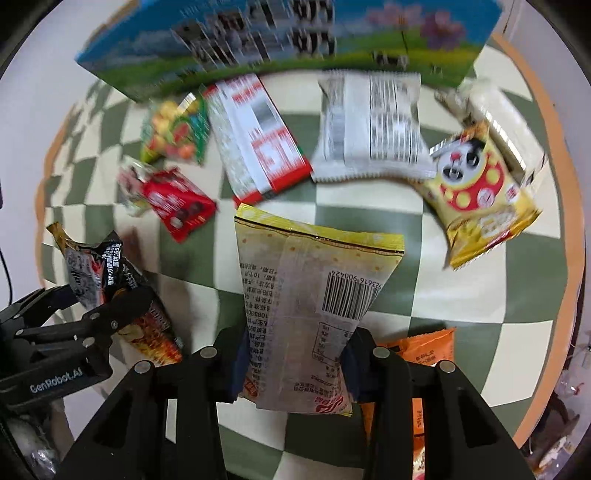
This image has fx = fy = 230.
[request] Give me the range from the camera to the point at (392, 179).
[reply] I'd estimate 0.187 m.
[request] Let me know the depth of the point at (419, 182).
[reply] It's 0.175 m away.
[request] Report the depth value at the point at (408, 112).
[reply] Approximately 0.169 m.
